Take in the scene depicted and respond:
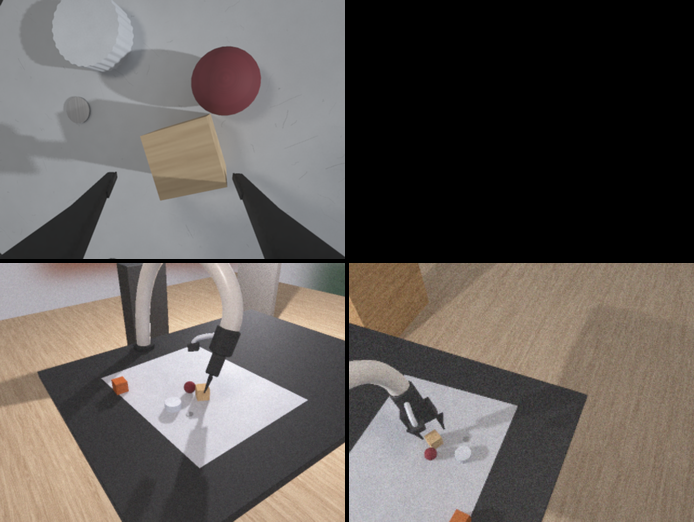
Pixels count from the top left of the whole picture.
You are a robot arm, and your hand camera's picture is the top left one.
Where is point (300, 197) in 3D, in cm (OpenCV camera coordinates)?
(8.6, 4.6, 14.0)

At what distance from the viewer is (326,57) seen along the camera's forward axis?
0.417 ft

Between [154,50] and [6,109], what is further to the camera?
[6,109]

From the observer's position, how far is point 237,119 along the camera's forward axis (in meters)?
0.143

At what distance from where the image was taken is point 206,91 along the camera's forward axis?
11.0 centimetres

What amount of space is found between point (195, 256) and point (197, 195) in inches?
1.98

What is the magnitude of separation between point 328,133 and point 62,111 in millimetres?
198

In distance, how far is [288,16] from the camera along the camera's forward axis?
12.9cm

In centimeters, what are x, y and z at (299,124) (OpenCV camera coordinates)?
(8.2, -0.3, 13.5)

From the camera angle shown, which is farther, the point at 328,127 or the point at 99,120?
the point at 99,120

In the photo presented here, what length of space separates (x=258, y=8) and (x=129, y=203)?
0.554 feet

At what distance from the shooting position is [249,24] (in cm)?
13.5

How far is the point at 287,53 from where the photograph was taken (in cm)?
13.2

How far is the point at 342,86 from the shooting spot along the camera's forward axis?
0.416 ft

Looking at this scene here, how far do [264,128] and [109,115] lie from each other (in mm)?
115

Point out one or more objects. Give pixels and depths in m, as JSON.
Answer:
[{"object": "ball", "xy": [225, 81], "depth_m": 0.104}, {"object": "cap", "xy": [92, 33], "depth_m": 0.137}, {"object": "cube", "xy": [185, 158], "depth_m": 0.114}, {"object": "coin", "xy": [78, 110], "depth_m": 0.169}]

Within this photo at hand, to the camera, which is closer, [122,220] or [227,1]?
[227,1]

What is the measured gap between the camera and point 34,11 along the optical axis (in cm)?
17.1
